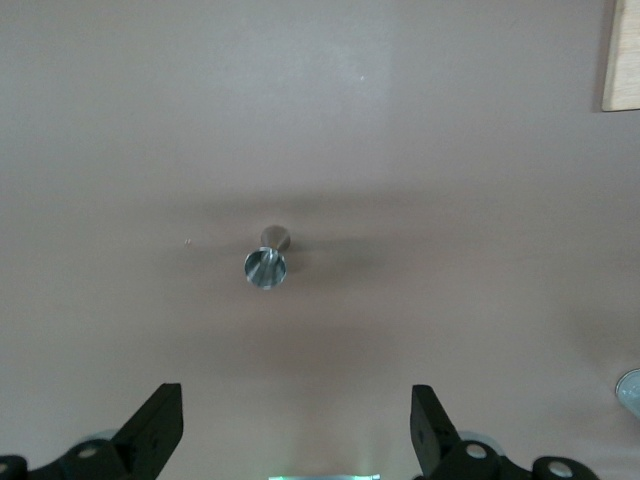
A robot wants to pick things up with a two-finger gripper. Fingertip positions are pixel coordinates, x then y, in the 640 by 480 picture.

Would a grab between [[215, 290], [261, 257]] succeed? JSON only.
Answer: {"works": false, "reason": "finger_hits_object"}

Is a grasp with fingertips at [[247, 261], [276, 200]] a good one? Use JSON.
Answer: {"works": false, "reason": "finger_hits_object"}

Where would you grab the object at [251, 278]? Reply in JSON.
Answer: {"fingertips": [[240, 251], [295, 269]]}

